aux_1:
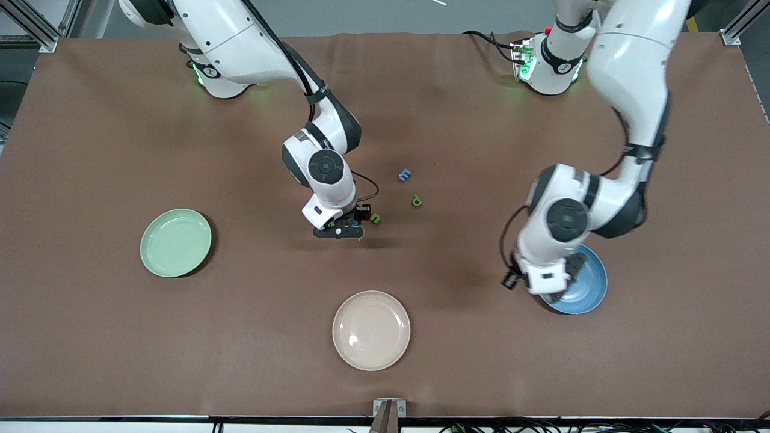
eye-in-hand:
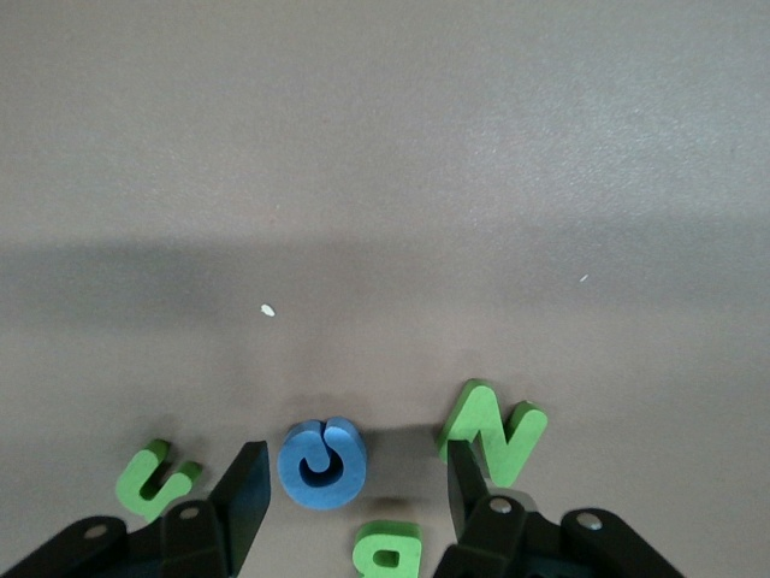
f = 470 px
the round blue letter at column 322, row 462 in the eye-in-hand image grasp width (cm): 3
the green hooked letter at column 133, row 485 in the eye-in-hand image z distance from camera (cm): 16
